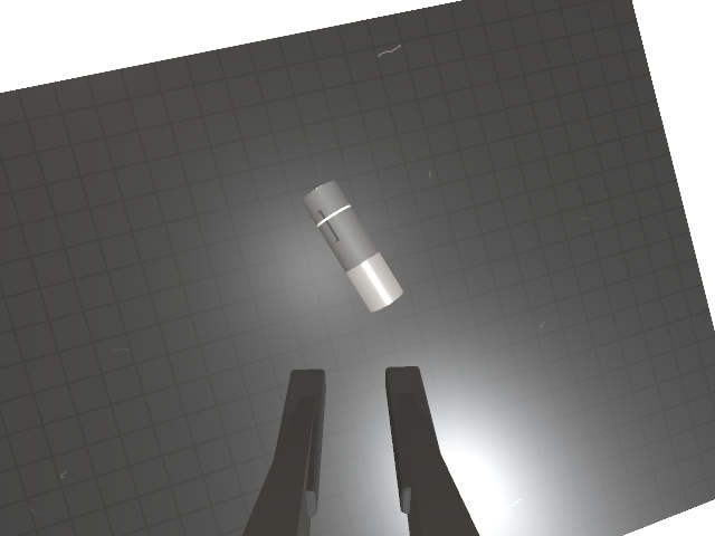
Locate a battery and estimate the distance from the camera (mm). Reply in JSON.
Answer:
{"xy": [352, 246], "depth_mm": 195}

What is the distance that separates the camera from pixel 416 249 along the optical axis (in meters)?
0.221

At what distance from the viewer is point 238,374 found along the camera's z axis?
0.209m

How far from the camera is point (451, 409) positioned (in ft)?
0.731

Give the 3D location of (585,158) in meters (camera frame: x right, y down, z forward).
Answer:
(0.139, -0.067, 0.233)

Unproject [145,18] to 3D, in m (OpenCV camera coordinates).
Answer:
(-0.113, -0.133, 0.204)

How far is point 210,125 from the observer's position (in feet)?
0.681

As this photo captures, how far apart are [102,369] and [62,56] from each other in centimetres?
16.4

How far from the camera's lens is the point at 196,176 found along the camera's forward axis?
207 millimetres

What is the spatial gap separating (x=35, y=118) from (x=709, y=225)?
1.296 ft

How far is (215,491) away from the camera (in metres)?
0.207

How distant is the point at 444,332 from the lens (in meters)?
0.222

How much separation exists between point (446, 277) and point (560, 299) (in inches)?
2.85

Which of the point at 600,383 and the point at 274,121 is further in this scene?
the point at 600,383

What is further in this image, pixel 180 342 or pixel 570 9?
pixel 570 9

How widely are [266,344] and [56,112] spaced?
0.533ft

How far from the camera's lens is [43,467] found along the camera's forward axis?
0.646ft

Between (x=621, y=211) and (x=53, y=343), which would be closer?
(x=53, y=343)
